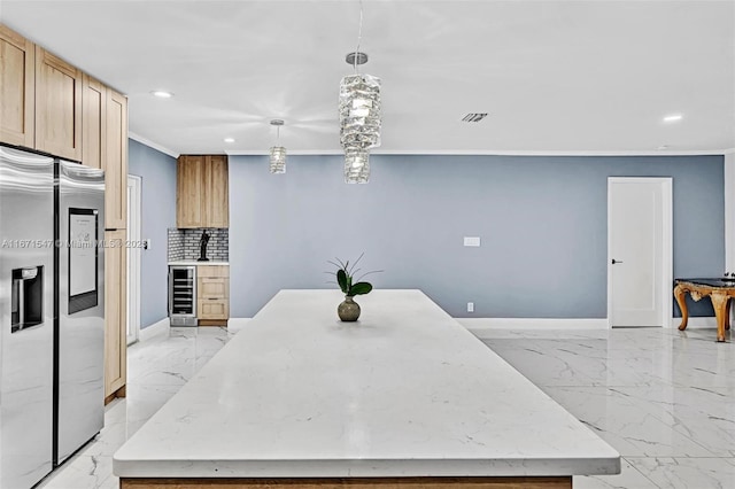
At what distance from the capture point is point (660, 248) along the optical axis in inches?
251

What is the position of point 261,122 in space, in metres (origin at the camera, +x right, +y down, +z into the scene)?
(-0.99, -1.14, 4.46)

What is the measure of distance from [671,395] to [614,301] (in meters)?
2.81

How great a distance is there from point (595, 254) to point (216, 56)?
213 inches

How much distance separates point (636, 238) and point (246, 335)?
5.97 m

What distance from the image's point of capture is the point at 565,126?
4734 mm

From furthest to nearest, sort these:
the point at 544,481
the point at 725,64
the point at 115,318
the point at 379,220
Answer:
the point at 379,220 > the point at 115,318 > the point at 725,64 > the point at 544,481

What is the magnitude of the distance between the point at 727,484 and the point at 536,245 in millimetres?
4065

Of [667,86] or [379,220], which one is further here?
[379,220]

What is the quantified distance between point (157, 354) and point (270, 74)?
3339 millimetres

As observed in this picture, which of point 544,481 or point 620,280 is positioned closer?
point 544,481

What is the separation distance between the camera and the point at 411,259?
6.27m

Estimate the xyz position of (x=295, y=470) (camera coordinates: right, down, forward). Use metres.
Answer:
(-0.14, 0.45, 0.96)

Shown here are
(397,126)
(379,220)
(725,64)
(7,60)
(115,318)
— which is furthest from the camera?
(379,220)

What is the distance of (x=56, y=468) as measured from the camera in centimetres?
256

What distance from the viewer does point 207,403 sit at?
1267 millimetres

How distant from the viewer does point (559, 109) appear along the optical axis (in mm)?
4066

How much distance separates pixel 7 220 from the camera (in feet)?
7.12

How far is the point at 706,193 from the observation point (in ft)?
20.7

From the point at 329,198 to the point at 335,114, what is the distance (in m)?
2.14

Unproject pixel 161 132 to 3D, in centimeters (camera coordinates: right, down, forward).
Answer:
(-216, -118, 500)

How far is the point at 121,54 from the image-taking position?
2781mm

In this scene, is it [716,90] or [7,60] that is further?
[716,90]
